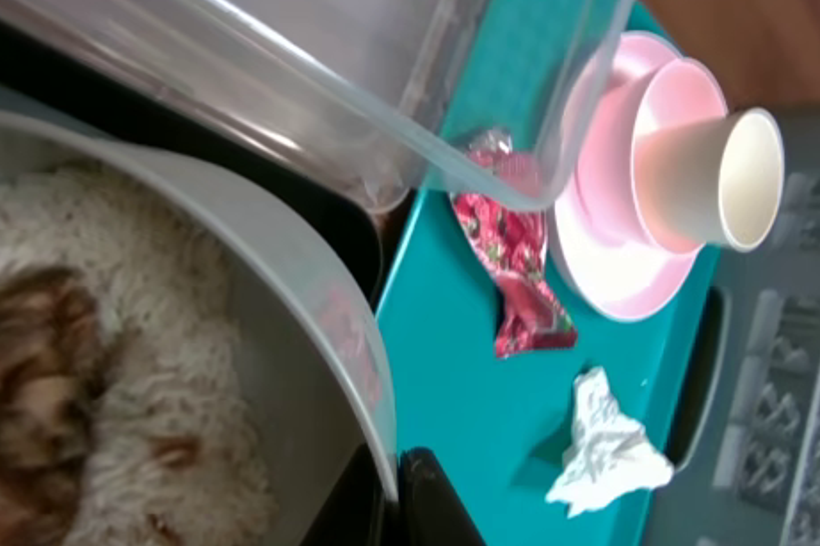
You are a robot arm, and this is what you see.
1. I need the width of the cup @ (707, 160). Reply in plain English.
roughly 8.6 cm
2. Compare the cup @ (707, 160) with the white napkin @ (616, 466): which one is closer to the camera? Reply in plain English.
The cup sits closer.
